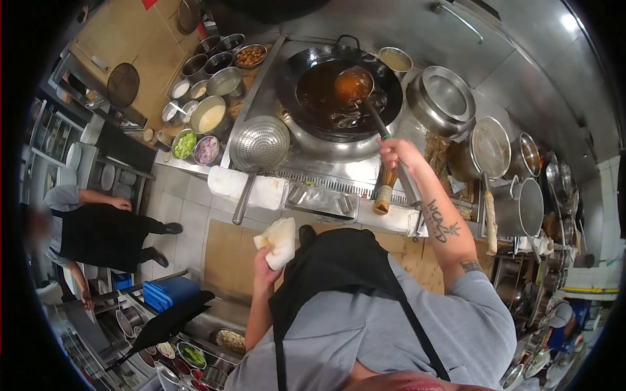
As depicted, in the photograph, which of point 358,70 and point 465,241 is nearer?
point 465,241

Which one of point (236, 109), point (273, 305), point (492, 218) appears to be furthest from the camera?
point (236, 109)

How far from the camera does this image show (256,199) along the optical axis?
0.67 m

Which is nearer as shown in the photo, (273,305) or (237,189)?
(273,305)

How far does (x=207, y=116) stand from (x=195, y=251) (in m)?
1.17

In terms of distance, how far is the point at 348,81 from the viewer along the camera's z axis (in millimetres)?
649

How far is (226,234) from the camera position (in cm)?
136.3

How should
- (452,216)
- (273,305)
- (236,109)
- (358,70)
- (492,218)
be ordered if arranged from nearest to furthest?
1. (273,305)
2. (452,216)
3. (492,218)
4. (358,70)
5. (236,109)

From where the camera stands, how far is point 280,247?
525mm

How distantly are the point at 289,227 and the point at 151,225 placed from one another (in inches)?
58.76

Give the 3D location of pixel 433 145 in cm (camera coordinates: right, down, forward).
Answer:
(49.1, -22.1, 81.8)

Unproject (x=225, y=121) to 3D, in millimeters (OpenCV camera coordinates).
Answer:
(-426, -296, 720)

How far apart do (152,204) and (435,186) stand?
197.2 centimetres

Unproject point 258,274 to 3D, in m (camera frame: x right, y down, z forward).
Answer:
(-0.192, 0.226, 0.500)

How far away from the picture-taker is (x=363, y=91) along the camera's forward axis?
64.1cm

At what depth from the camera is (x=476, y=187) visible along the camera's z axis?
30.89 inches

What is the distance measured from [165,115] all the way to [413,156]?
40.70 inches

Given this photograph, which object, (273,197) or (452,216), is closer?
(452,216)

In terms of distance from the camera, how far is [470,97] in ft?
2.37

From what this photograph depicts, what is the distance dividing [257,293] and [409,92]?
1.01 meters

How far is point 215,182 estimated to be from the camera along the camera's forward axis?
65.6 cm

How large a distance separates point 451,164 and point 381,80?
0.49m

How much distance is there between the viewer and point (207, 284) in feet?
3.99
